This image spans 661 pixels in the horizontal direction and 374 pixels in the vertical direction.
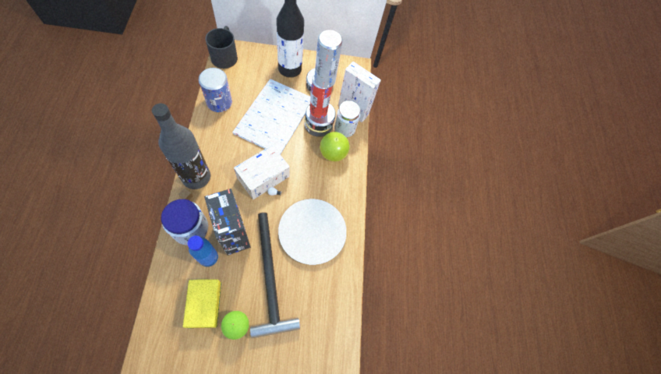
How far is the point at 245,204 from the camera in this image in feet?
3.12

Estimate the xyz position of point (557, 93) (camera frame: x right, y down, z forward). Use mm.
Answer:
(1394, -572, 2215)

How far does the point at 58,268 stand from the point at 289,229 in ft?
3.98

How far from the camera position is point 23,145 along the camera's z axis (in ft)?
5.62

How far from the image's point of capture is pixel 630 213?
6.323 ft

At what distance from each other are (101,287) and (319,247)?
1122mm

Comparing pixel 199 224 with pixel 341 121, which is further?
pixel 341 121

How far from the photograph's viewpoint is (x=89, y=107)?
72.11 inches

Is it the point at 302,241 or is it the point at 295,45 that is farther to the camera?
the point at 295,45

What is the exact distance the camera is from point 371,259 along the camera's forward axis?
1675 millimetres

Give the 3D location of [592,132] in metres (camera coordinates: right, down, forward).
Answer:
(1.542, -0.318, 2.121)

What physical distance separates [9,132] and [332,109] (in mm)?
1701

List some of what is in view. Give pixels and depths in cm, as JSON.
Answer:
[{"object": "book", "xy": [273, 116], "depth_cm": 105.8}, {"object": "box", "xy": [227, 221], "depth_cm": 76.0}, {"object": "can", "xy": [327, 58], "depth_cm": 78.2}, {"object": "jar", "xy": [347, 118], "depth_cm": 97.9}]

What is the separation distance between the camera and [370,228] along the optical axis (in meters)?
1.73

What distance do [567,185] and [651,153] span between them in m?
0.64

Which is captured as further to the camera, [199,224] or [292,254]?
[292,254]

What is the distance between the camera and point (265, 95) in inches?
42.71

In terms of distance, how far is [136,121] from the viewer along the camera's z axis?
72.01 inches
